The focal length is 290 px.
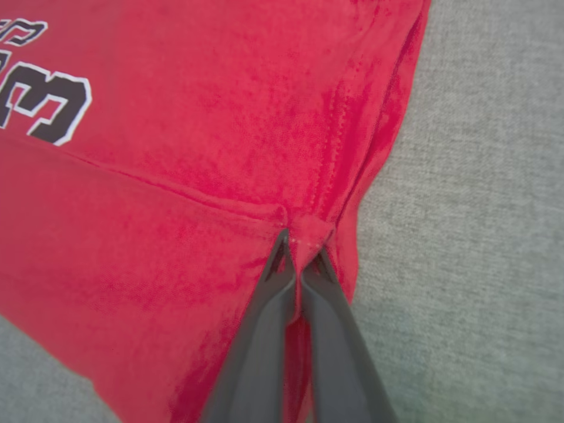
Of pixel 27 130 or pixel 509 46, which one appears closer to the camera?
pixel 509 46

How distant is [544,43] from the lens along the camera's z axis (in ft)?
0.328

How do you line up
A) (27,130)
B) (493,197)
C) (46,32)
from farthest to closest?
(46,32) > (27,130) > (493,197)

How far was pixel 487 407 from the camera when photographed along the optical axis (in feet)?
0.261

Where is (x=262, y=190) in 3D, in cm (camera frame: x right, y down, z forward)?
(-0.7, -0.8, 10.8)

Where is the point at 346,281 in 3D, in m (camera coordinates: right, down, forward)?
(0.021, 0.023, 0.095)

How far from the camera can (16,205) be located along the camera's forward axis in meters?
0.140

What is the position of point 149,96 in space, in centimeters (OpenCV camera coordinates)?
(-6.1, -5.3, 13.2)

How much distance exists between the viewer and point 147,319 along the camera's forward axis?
0.357 feet

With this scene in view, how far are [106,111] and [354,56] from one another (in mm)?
116

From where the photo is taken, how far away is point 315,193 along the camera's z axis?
0.337ft

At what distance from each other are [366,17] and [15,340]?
0.701ft

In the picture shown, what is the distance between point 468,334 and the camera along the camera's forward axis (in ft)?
0.278

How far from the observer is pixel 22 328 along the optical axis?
12.6 cm

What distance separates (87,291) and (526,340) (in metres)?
0.156

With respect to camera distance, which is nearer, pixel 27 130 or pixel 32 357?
pixel 32 357

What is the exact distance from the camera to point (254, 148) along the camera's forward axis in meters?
0.114

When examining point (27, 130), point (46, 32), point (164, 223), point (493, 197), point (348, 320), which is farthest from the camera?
point (46, 32)

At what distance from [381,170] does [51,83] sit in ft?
0.594

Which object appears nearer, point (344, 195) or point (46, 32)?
point (344, 195)

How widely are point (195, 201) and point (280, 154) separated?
0.124 feet

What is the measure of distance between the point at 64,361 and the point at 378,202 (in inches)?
5.57

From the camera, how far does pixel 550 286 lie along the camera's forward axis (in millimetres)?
82
